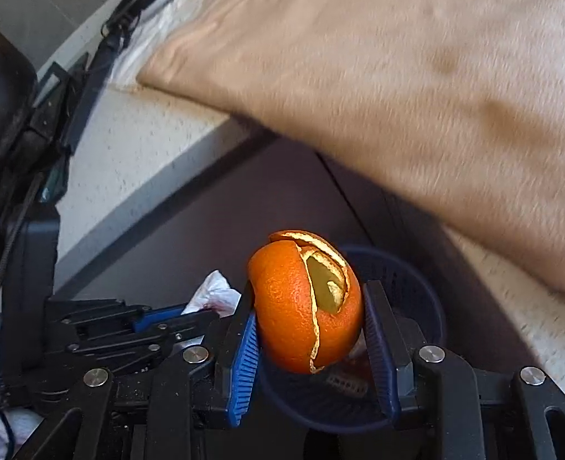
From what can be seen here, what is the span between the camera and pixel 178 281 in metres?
0.434

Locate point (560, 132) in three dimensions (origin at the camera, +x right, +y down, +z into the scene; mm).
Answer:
(124, -42, 110)

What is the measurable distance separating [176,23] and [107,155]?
20.3 cm

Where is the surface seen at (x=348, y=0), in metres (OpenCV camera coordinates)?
(0.049, -0.182, 0.222)

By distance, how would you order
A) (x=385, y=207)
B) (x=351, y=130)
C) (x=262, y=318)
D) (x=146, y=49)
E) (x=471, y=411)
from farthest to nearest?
(x=385, y=207) > (x=146, y=49) > (x=351, y=130) > (x=262, y=318) > (x=471, y=411)

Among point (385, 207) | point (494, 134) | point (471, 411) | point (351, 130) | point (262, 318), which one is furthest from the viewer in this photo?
point (385, 207)

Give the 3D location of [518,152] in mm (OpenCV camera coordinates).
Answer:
(105, -33, 123)

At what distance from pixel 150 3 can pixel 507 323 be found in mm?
542

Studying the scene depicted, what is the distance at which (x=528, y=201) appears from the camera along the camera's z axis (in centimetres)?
11.5

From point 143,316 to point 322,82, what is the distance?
0.659 feet

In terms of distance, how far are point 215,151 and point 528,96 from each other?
0.224 meters

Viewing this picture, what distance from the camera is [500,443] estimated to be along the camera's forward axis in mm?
56

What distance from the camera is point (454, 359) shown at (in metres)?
0.070

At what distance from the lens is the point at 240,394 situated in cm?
7.5

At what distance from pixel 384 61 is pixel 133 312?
242mm

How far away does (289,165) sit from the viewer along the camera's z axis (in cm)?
34.5

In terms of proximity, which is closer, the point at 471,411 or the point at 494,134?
the point at 471,411

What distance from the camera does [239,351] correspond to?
0.270 feet

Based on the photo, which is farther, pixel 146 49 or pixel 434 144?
pixel 146 49

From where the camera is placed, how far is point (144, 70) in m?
0.304

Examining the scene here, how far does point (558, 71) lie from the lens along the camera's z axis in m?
0.117

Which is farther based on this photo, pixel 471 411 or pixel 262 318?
pixel 262 318
